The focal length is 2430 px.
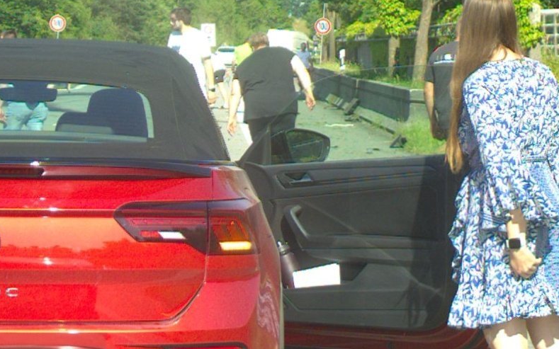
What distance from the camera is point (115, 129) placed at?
23.3 feet

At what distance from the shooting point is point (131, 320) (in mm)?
6919

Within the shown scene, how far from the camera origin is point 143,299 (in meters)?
6.87

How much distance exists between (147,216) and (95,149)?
0.30m

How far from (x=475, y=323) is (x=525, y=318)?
0.18 m

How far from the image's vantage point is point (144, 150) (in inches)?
289

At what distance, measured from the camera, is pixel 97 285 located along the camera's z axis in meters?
6.86

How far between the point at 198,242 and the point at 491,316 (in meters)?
1.53

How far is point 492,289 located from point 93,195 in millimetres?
1805

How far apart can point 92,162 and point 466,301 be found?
2312 mm

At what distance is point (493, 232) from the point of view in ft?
26.7

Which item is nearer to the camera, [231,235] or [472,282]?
[231,235]

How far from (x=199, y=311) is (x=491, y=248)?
1.52m

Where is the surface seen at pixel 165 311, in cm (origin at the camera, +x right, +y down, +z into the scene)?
(-32, 39, 692)

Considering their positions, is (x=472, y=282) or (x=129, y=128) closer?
(x=129, y=128)

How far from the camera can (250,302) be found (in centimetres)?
699

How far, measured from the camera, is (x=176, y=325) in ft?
22.6

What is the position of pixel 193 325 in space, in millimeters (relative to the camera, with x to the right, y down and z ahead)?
(-242, 424, 6874)

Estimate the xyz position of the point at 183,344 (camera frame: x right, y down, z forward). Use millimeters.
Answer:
(-271, 476, 6862)

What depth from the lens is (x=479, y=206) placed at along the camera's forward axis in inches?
324
